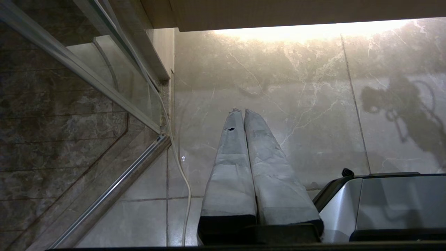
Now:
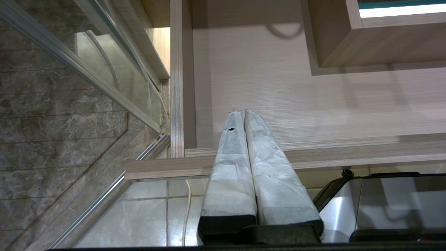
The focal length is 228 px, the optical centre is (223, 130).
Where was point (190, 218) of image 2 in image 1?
[190, 219]
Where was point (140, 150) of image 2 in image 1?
[140, 150]
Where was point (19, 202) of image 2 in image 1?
[18, 202]
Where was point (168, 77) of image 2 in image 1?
[168, 78]
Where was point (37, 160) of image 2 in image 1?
[37, 161]
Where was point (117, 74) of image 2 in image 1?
[117, 75]
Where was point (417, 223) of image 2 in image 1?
[416, 223]
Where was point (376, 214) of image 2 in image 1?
[375, 214]
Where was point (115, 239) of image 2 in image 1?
[115, 240]
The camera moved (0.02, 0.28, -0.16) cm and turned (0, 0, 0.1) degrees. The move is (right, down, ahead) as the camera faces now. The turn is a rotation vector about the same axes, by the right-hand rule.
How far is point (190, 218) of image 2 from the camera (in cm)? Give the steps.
Same point in image 1: (190, 219)
Lens distortion: small
With the camera's turn undone = (190, 219) rotated by (0, 0, -0.1) degrees = (190, 219)
Parallax in y = 219 − 218 = 1 px, too small to triangulate
Depth by eye ≈ 62.2 cm
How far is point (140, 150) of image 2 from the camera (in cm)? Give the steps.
Same point in image 1: (140, 150)
Lens distortion: small
With the camera's turn undone = (140, 150) rotated by (0, 0, -0.1) degrees = (140, 150)
Parallax in x = 140 − 140 = 0 px, too small to triangulate
Depth by eye ≈ 63.5 cm
